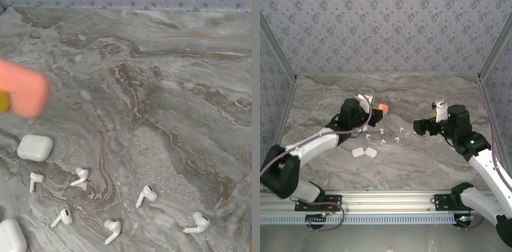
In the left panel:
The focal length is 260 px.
Exercise: find the lateral displacement from the fingertips to the white pebble-shaped plastic cases at pixel (x=35, y=147).
1: left: 14.1 cm
2: right: 14.1 cm
1

Is the small white stemmed earbuds at pixel (x=113, y=230) less than 40 cm away from the gripper tips or not?
1: No
2: Yes
2

how far do the fingers have to go forward to get to the white pebble-shaped plastic cases at pixel (x=35, y=147)
1: 31.2 cm
2: 22.1 cm
3: 15.7 cm
1

